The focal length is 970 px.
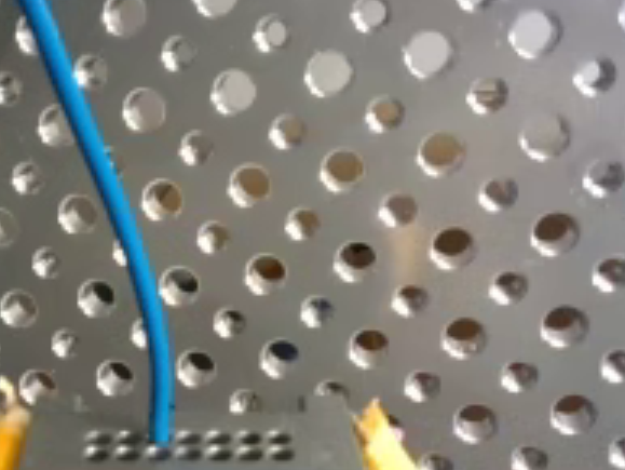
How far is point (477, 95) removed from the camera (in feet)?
0.685

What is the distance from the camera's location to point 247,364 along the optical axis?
0.730ft

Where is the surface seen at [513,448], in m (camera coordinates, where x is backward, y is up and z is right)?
(-0.222, -0.048, 0.044)

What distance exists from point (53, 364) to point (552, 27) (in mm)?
130

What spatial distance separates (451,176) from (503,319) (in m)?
0.033

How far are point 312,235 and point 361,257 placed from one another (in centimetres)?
1.3

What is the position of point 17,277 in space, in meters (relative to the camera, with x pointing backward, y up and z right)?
(-0.222, -0.010, -0.069)

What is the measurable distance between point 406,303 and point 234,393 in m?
0.044

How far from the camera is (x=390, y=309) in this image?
0.713 feet

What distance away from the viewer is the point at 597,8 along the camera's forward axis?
20.1cm

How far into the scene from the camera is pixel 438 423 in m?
0.222

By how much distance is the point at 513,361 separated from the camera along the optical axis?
0.714 feet

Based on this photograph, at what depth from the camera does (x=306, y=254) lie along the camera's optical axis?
21.6 cm

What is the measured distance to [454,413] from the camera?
22.1 centimetres

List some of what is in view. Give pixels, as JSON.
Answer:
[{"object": "blue cable", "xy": [89, 141]}, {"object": "grey connector", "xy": [189, 458]}]
